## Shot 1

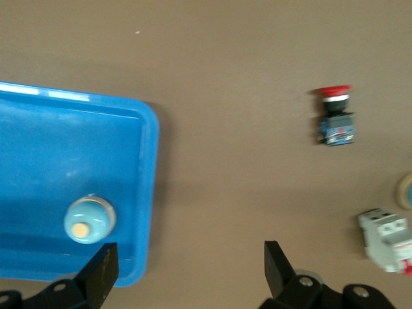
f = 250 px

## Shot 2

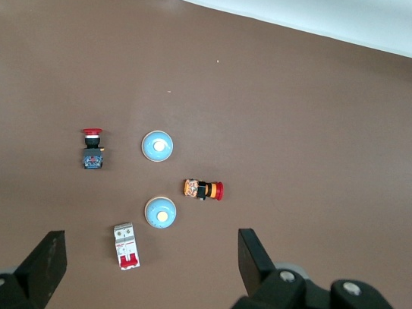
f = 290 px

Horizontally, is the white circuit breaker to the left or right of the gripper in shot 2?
left
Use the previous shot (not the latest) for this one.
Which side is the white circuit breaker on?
right
